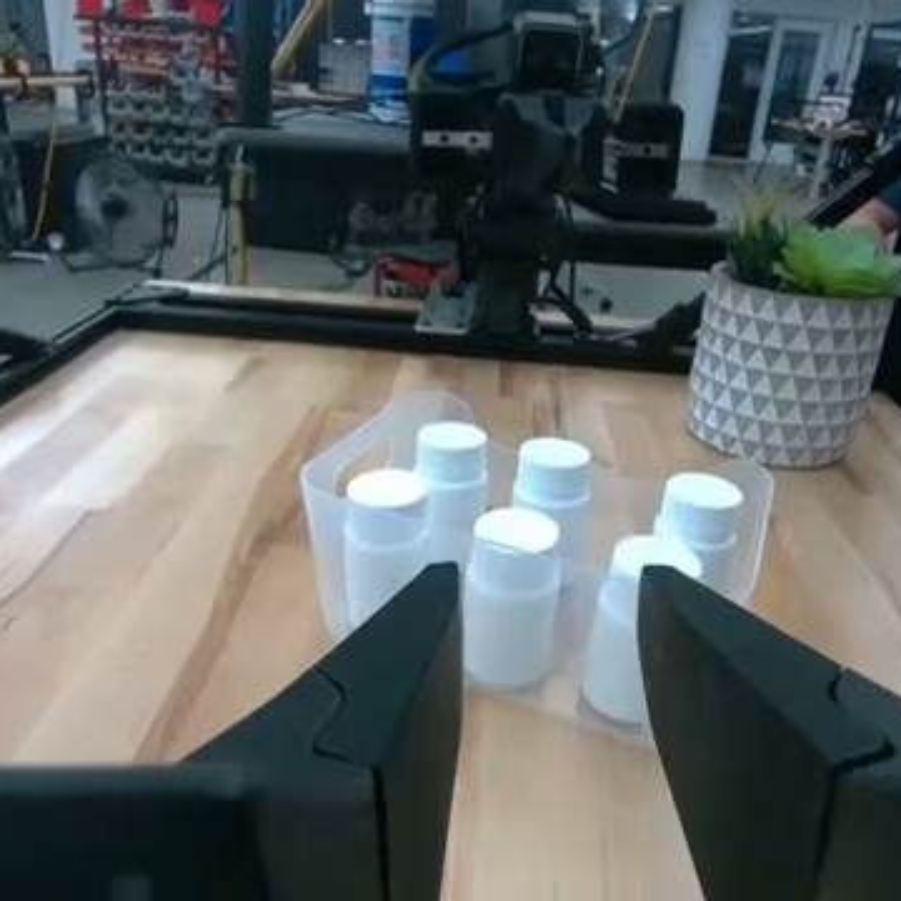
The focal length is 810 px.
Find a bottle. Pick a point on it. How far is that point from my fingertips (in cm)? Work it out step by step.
Where the fingertips would meet: pixel (554, 602), depth ≈ 11.0 cm
Bottle: pixel (699, 521), depth ≈ 38.1 cm
Ahead = object depth - fingertip depth = 38.1 - 11.0 = 27.1 cm
Right of the fingertips ≈ 9.3 cm
Down from the fingertips ≈ 1.0 cm
Total distance = √(ahead² + right² + down²) = √(27.1² + 9.3² + 1.0²) = 28.7 cm
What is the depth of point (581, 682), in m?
0.348
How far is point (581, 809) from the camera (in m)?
0.316
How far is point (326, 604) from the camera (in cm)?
39.5
